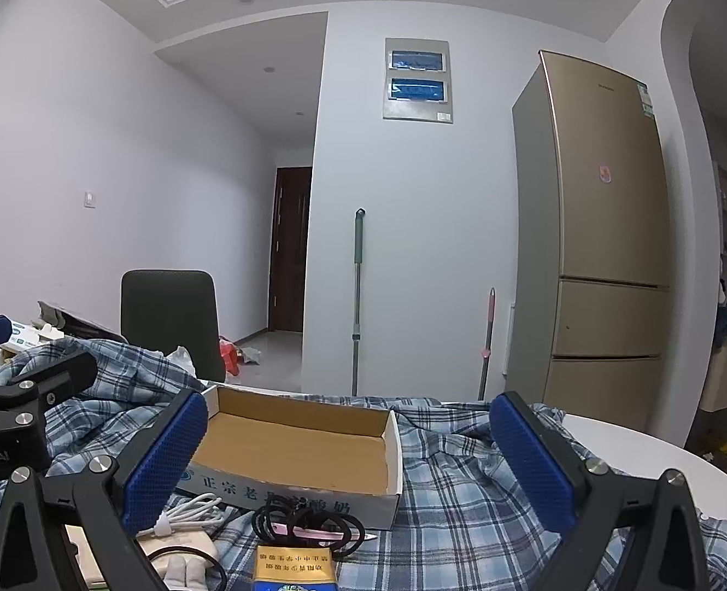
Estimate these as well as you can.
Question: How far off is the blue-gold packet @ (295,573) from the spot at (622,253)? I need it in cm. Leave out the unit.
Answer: 118.0

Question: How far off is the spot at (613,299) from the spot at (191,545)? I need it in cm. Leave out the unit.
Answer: 118.8

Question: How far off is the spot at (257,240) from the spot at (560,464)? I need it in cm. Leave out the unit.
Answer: 402.5

